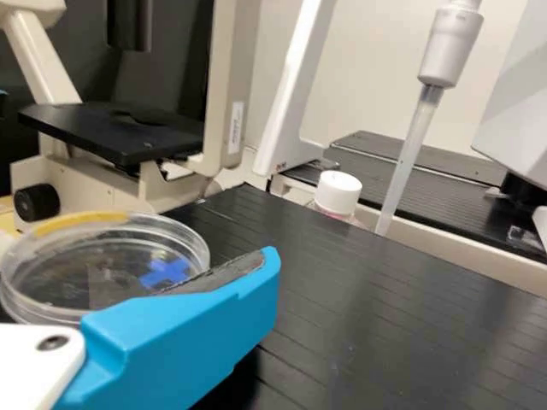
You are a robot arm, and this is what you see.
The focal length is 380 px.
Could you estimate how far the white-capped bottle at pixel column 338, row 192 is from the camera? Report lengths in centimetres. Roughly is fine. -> Around 35 centimetres.
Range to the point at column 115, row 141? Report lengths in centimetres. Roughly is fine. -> Around 39 centimetres.
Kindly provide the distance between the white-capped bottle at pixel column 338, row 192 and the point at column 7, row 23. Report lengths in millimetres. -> Around 535 millimetres.
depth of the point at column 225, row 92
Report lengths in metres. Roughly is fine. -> Around 0.38 metres.
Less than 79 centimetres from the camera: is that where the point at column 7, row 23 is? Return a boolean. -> True
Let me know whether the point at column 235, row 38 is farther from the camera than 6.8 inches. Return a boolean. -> True
